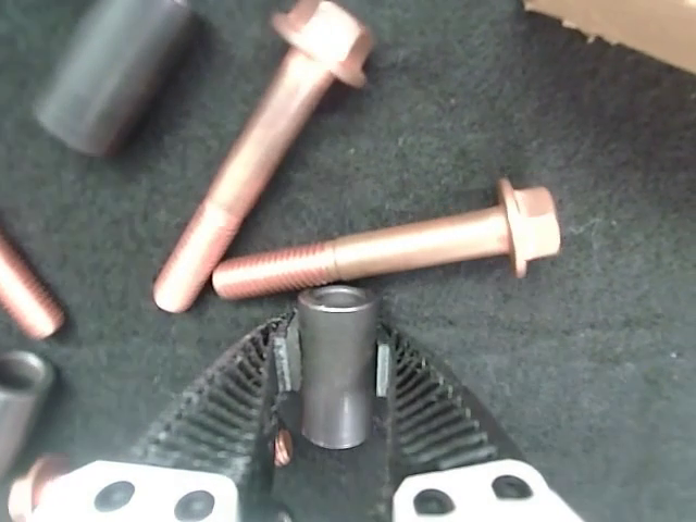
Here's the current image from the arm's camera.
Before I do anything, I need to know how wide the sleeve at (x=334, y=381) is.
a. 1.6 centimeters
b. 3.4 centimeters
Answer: a. 1.6 centimeters
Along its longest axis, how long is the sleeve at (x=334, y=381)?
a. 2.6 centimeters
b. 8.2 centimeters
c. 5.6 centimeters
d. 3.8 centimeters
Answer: d. 3.8 centimeters
